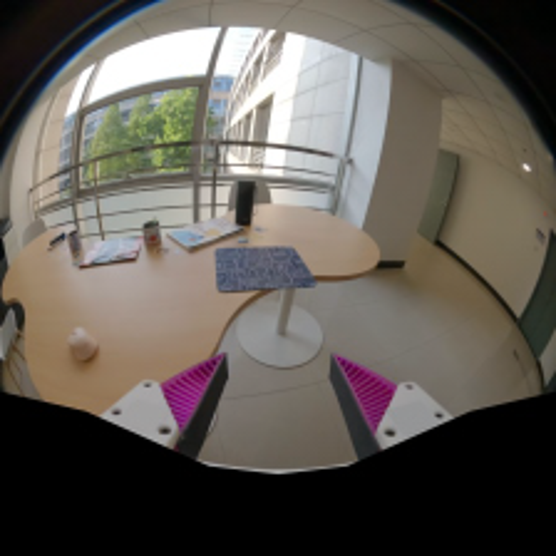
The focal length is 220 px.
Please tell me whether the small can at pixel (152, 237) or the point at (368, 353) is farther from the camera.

point at (368, 353)

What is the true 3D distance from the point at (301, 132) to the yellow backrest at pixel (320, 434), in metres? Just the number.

Not found

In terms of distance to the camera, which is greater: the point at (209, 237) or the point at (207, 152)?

point at (207, 152)

